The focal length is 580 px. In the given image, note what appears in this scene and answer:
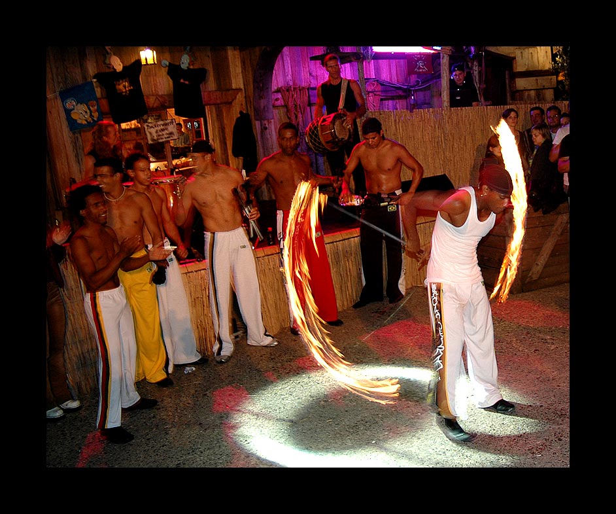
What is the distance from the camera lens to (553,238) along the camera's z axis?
25.1 feet

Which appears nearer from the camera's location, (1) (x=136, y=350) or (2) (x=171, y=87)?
(1) (x=136, y=350)

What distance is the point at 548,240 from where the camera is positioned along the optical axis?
301 inches

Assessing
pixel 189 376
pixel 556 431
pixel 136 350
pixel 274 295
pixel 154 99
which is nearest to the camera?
pixel 556 431

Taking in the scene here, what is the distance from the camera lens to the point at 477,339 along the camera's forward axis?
14.7ft

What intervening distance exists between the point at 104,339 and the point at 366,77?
1029cm

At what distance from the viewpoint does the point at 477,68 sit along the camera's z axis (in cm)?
1344

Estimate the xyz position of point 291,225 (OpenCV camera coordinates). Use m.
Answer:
(-0.19, -0.36, 6.75)

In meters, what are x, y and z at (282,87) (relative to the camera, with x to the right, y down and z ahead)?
(-0.52, -3.47, 11.80)

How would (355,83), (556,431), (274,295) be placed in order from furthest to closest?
(355,83)
(274,295)
(556,431)

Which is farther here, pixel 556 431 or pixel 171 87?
pixel 171 87

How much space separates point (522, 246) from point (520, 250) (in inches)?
4.2

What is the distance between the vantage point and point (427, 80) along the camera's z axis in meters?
14.4

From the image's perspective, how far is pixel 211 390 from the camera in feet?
18.3

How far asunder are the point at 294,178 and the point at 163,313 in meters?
2.15

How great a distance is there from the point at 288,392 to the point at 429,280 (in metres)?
1.81

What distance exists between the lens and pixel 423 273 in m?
8.46

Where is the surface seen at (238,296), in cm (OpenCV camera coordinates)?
(-78, 45, 650)

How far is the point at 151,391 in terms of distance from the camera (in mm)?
5633

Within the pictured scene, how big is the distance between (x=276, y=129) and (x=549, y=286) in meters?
5.98

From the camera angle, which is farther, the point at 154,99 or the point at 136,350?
the point at 154,99

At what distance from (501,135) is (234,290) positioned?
10.8 ft

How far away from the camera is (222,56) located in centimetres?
1066
